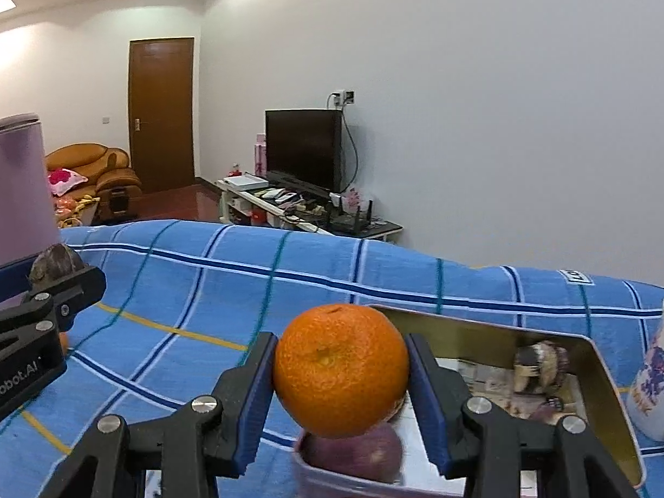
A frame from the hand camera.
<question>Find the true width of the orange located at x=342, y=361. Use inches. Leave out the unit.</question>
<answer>1.7</answer>
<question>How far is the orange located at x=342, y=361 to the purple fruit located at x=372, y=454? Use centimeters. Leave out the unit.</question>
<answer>7.3</answer>
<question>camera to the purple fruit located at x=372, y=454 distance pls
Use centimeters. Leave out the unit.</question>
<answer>13.4</answer>
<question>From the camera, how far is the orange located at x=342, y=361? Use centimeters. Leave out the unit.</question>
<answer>9.5</answer>
